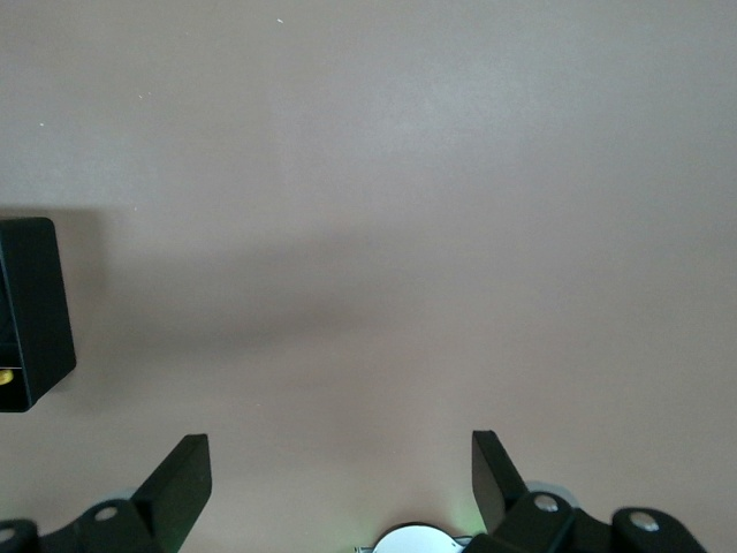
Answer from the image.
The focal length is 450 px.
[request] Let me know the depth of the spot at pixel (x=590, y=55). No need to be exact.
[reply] 0.53 m
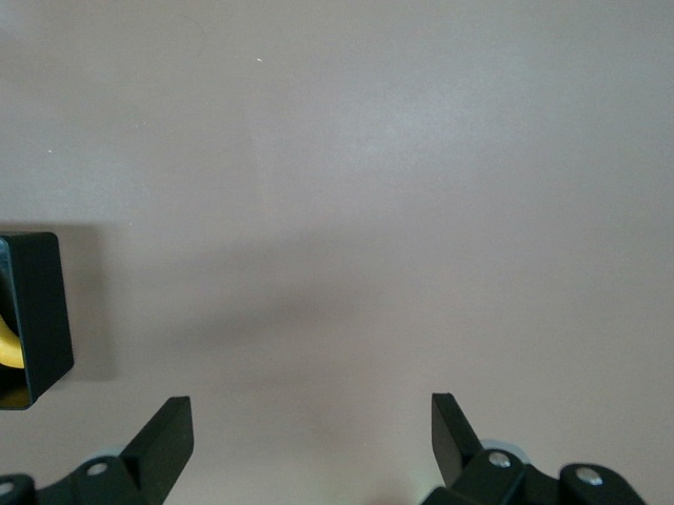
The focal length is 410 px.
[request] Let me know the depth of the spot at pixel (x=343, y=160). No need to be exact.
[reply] 0.58 m
